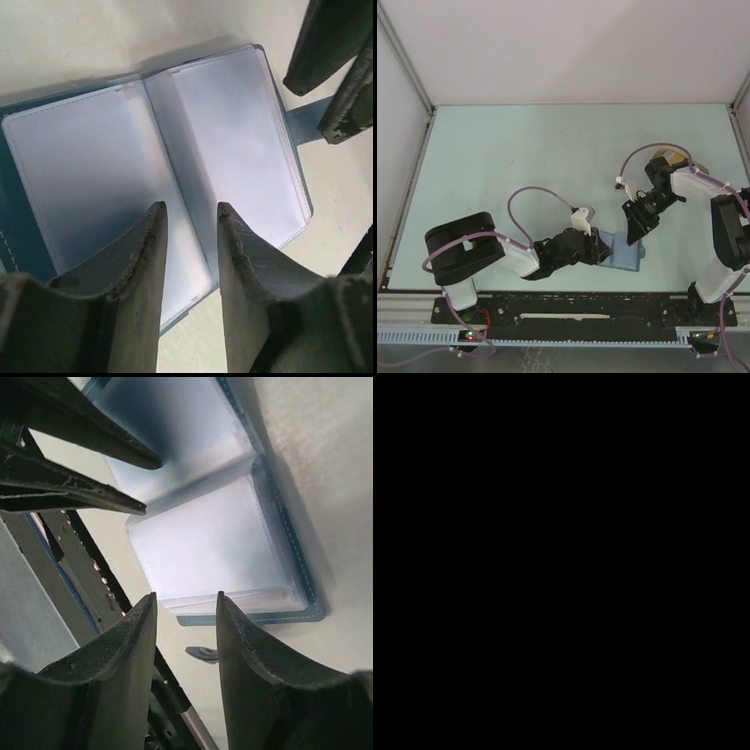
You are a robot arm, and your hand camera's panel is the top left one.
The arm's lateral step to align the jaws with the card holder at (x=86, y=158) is 39 mm to the left.
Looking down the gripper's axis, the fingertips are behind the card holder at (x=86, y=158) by 9 mm.
